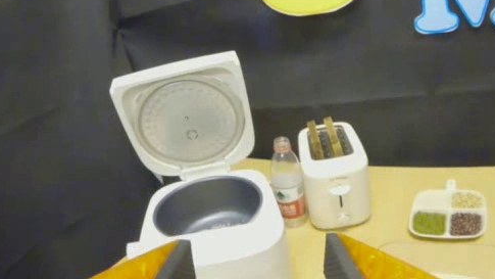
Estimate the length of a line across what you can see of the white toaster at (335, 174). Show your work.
Real span ≈ 12.6 cm
Edges: (304, 180), (367, 169)
Span in pixels = √((367 - 304)² + (180 - 169)²) = 64 px
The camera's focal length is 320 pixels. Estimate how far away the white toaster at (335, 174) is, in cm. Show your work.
Distance from the camera = focal length · real span / span in pixels = 320 · 12.6 / 64 = 63.0 cm
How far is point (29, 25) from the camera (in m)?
0.801
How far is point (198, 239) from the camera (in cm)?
45.4
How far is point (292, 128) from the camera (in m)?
1.006
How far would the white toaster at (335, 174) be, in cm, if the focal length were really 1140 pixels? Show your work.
Distance from the camera = focal length · real span / span in pixels = 1140 · 12.6 / 64 = 224.4 cm
